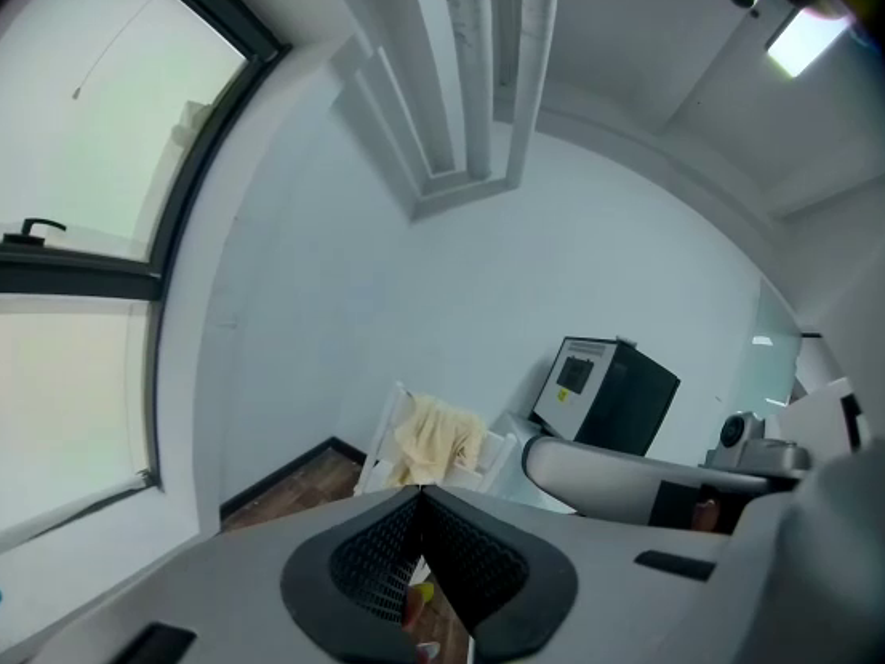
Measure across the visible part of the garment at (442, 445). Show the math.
Real size ≈ 20.6 cm
Endpoints: (396, 439), (479, 450)
Apparent size = √((479 - 396)² + (450 - 439)²) = 84 px
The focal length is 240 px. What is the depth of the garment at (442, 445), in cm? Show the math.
Depth = focal length × real size / apparent size = 240 × 20.6 / 84 = 58.9 cm
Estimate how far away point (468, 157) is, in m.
1.115
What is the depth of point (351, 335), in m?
1.276
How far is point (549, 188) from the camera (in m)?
1.151
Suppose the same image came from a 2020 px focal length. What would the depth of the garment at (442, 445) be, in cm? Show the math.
Depth = focal length × real size / apparent size = 2020 × 20.6 / 84 = 495.4 cm
